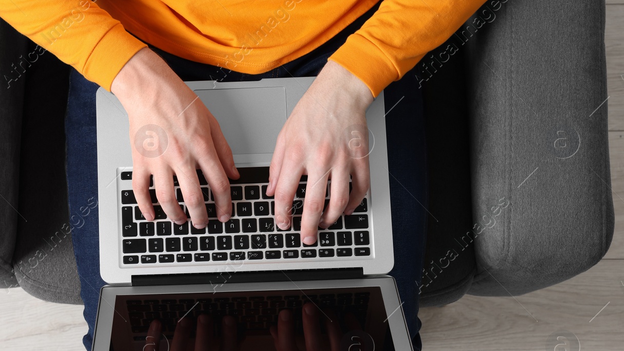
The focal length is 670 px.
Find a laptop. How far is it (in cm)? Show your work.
Position in the image: (244, 267)
Edge pixels: (101, 230), (402, 309)
Apparent size = √((402 - 101)² + (309 - 230)²) = 311 px
Physical size ≈ 34.0 cm
Distance from the camera = focal length · physical size / apparent size = 670 · 34.0 / 311 = 73.2 cm
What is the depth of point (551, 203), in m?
0.718
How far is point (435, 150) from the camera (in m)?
0.826
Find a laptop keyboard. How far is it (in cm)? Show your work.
Position in the image: (236, 231)
Edge pixels: (121, 223), (369, 231)
Apparent size = √((369 - 121)² + (231 - 223)²) = 248 px
Physical size ≈ 27.5 cm
Distance from the camera = focal length · physical size / apparent size = 670 · 27.5 / 248 = 74.3 cm
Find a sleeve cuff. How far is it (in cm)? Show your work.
Position in the image: (366, 63)
Edge pixels: (343, 44), (391, 82)
Apparent size = √((391 - 343)² + (82 - 44)²) = 61 px
Physical size ≈ 6.5 cm
Distance from the camera = focal length · physical size / apparent size = 670 · 6.5 / 61 = 71.4 cm
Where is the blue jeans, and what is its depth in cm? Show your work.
Position in the image: (398, 181)
Edge pixels: (69, 207), (425, 197)
Apparent size = √((425 - 69)² + (207 - 197)²) = 356 px
Physical size ≈ 40.6 cm
Distance from the camera = focal length · physical size / apparent size = 670 · 40.6 / 356 = 76.4 cm
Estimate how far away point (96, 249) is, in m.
0.753
